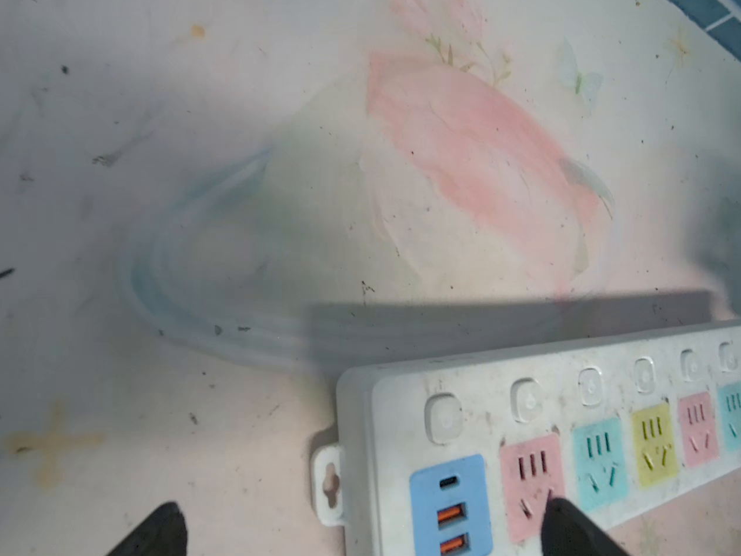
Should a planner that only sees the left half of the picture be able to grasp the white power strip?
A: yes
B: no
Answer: B
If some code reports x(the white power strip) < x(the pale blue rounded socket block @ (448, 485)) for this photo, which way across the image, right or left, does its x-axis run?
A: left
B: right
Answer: A
